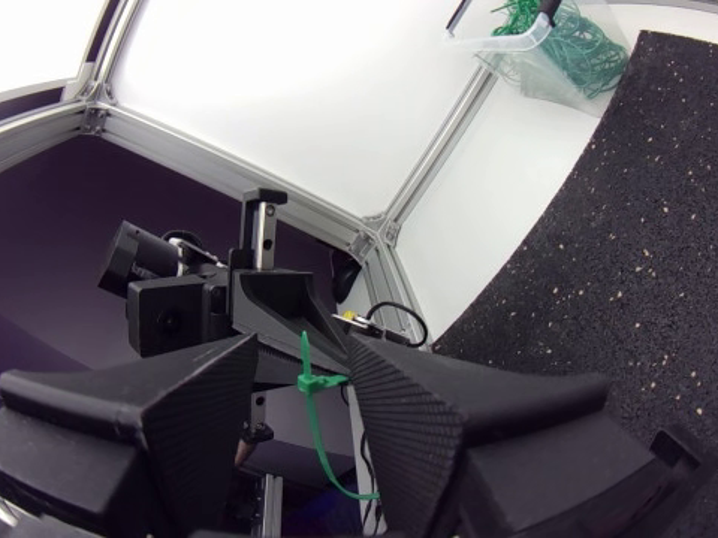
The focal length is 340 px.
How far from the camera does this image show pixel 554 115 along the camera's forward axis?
434 millimetres

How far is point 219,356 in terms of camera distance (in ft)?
0.278

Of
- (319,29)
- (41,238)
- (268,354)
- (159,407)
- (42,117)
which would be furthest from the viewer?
(41,238)

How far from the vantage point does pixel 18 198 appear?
1.107 metres

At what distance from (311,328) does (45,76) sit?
670mm

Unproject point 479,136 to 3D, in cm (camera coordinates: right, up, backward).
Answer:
(24.6, 25.6, -61.1)

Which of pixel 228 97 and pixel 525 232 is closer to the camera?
pixel 525 232

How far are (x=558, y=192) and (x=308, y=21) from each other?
55.4 centimetres

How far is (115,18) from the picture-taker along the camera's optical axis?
41.8cm

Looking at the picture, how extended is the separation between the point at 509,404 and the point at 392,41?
72.7 centimetres

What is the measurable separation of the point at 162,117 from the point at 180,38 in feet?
0.609

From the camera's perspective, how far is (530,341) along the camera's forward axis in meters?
0.346

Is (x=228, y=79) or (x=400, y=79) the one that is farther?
(x=400, y=79)

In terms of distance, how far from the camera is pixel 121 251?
0.212 metres

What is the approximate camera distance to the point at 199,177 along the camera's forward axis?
2.178 ft

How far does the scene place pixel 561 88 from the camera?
356 mm

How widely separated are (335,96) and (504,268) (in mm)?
479

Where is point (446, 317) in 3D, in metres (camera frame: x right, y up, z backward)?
(0.136, -0.075, -0.512)

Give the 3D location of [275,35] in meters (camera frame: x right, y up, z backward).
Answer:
(-0.150, 0.470, -0.551)

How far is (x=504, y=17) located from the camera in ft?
1.495

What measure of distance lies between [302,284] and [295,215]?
557mm

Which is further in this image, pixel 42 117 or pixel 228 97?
pixel 228 97

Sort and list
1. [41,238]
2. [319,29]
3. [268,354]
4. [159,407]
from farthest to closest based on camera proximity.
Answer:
[41,238]
[319,29]
[268,354]
[159,407]
